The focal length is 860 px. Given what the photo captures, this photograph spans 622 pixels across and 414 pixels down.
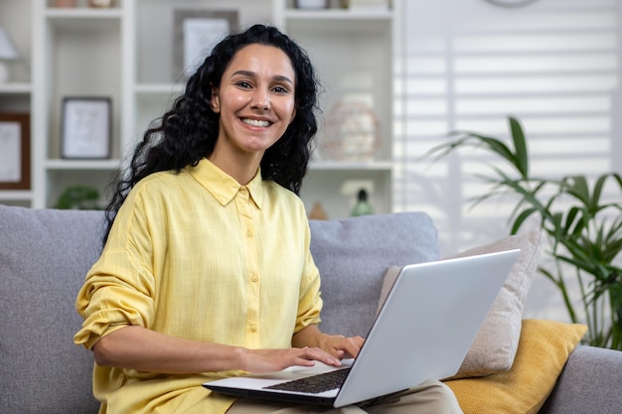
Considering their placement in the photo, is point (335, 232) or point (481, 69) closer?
point (335, 232)

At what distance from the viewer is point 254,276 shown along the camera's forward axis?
1743 mm

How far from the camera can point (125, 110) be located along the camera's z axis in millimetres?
3602

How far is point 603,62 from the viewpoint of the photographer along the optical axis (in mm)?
3754

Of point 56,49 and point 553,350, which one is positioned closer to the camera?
point 553,350

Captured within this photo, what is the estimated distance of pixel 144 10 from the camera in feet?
12.8

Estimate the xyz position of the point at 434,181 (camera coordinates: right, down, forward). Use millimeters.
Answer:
(528, -110, 3678)

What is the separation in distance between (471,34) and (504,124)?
42 cm

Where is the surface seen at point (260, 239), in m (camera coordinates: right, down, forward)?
(-0.10, 0.07, 1.79)

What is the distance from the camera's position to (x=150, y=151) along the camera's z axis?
1832 mm

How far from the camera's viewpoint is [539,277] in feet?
12.0

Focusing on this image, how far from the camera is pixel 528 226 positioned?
11.9 feet

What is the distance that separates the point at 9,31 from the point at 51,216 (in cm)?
213

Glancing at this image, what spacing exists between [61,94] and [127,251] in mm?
2484

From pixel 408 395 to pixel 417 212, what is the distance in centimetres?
88

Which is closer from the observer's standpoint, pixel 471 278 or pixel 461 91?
pixel 471 278

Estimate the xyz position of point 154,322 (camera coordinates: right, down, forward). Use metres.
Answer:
(-0.30, 0.22, 1.67)

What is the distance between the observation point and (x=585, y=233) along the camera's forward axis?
11.9 feet

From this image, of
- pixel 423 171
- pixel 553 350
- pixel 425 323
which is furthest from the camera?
pixel 423 171

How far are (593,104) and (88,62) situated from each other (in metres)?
2.24

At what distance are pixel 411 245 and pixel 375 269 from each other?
0.13 metres

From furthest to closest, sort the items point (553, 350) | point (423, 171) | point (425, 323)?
1. point (423, 171)
2. point (553, 350)
3. point (425, 323)

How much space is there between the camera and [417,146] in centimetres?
368
